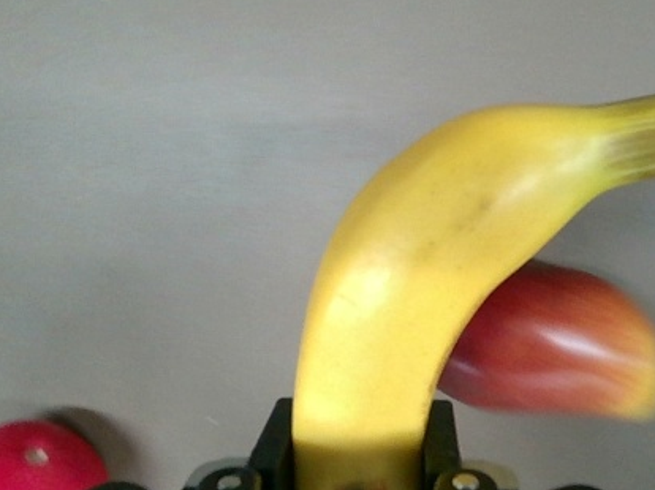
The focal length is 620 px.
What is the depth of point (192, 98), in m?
0.295
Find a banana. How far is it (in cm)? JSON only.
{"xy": [464, 207], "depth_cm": 12.4}
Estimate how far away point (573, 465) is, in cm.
29.8
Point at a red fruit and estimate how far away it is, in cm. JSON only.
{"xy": [559, 342], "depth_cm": 23.9}
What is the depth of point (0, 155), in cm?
30.5
